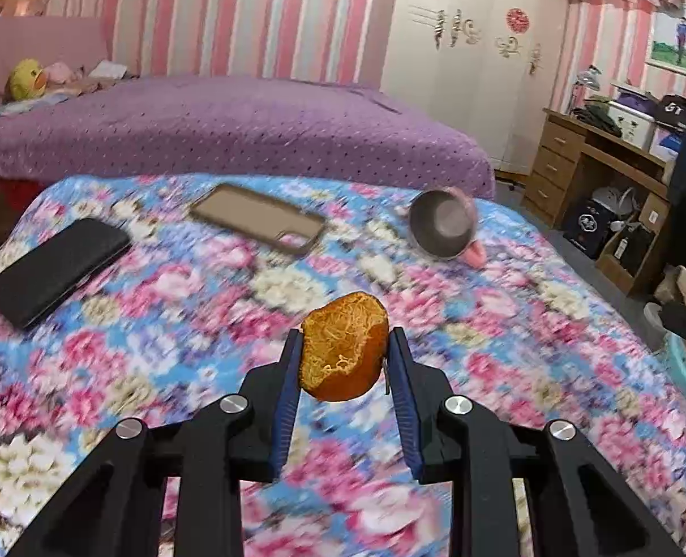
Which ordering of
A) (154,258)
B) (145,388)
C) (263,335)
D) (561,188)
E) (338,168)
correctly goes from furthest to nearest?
(561,188)
(338,168)
(154,258)
(263,335)
(145,388)

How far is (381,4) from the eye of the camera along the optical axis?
6.640 feet

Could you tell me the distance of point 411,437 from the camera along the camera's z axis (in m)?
0.075

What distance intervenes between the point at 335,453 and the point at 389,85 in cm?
241.8

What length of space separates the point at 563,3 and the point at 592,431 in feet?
11.105

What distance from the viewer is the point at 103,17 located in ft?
5.664

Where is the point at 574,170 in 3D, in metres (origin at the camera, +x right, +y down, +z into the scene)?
(1.447, -0.650, 1.759)

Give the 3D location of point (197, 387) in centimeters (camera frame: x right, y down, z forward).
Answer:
(-9.2, 7.1, 20.3)

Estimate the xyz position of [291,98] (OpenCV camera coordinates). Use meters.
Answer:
(-0.218, -0.746, 1.308)

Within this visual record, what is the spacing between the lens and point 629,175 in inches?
53.99

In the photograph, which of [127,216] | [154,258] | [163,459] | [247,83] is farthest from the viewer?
[247,83]

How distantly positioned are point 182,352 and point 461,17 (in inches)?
106.08

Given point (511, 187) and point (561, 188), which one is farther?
point (511, 187)

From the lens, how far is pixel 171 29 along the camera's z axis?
1.998 m

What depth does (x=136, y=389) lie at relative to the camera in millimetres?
188

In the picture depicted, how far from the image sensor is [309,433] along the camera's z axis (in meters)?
0.191

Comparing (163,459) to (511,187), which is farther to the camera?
(511,187)

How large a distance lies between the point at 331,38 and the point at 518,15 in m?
1.545

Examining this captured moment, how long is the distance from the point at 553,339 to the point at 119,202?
1.637 ft

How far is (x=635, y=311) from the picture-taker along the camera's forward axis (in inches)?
51.77

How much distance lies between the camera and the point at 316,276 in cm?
32.0

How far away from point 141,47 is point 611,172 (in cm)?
358.2
